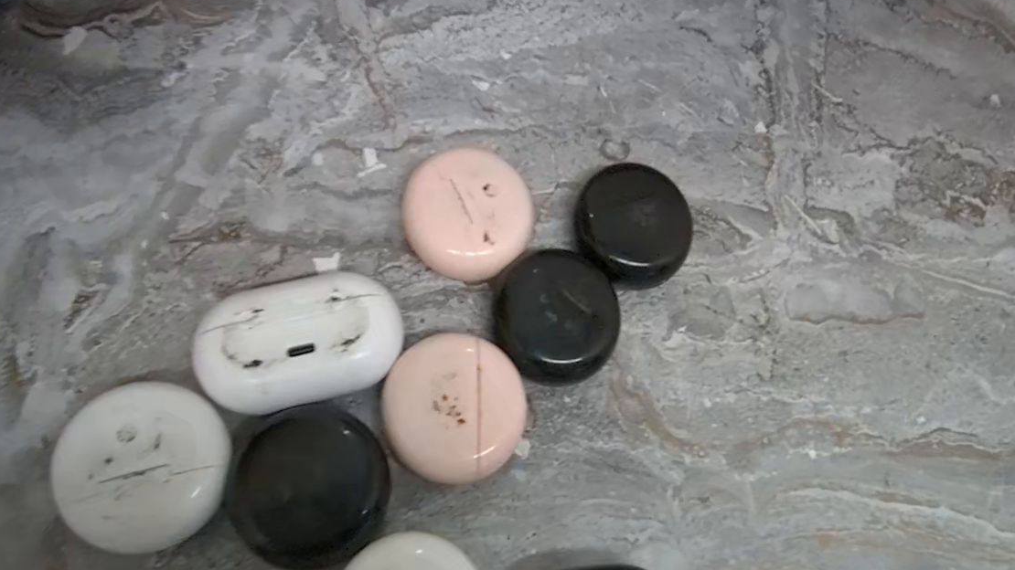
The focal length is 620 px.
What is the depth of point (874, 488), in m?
0.243
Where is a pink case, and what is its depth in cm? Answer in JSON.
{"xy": [452, 391], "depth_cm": 20.3}
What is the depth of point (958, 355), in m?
0.267
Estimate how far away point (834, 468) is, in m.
0.242
